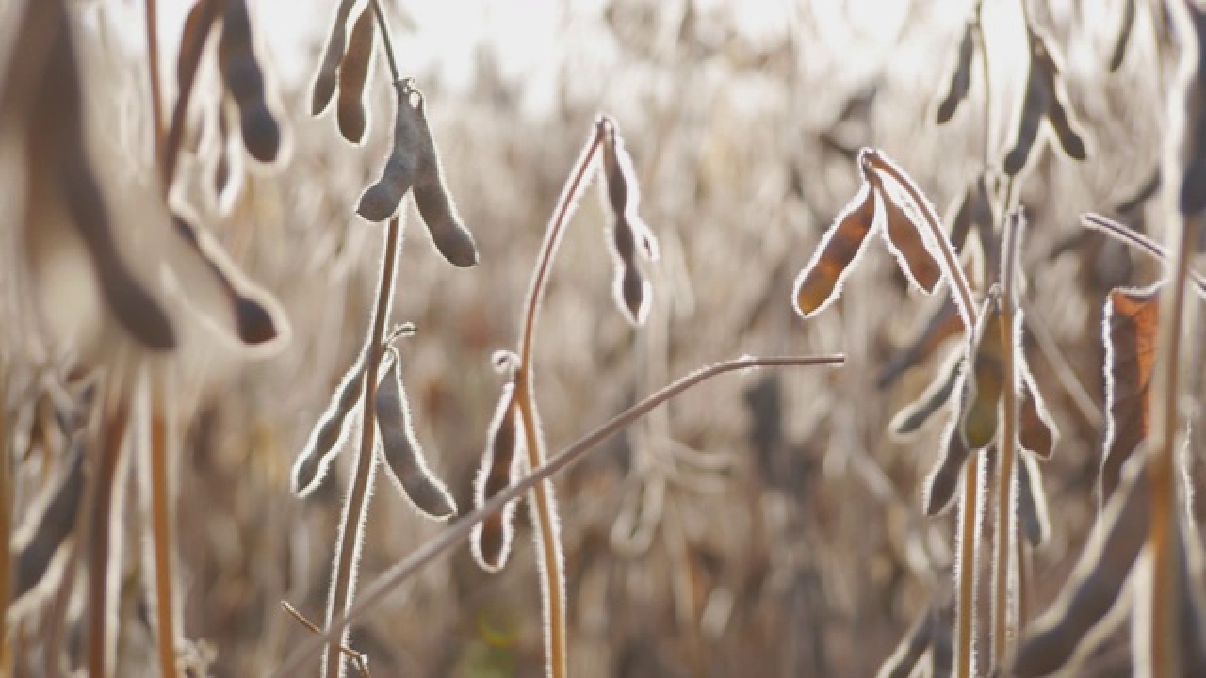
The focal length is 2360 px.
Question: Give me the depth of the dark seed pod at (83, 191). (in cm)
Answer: About 32.2 centimetres.

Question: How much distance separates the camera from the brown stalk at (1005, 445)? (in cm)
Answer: About 49.2 centimetres.

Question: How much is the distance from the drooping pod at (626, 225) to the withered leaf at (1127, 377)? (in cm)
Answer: About 13.1 centimetres.

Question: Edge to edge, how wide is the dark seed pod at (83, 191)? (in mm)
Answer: About 10 millimetres.

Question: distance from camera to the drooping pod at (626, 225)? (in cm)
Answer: About 55.7 centimetres.

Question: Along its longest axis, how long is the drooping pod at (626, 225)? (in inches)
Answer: About 1.9 inches.

